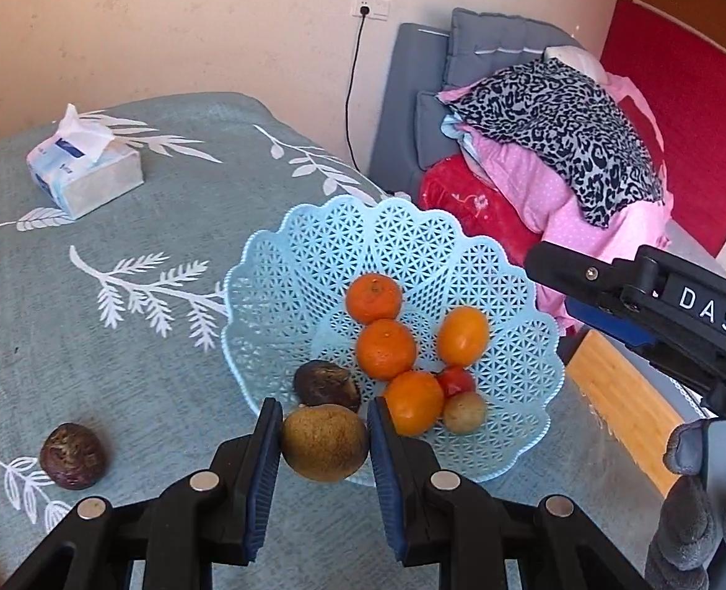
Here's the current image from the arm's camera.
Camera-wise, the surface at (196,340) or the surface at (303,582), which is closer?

The surface at (303,582)

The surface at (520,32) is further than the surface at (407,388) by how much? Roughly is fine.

Approx. 1.15 m

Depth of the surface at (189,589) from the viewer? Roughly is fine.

Approx. 0.04 m

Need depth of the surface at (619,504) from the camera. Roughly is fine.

Approx. 0.21 m

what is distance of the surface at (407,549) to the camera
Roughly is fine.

Approx. 0.06 m

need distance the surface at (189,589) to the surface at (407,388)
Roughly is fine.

Approx. 0.18 m

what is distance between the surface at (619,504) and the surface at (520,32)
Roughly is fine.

Approx. 1.88 m

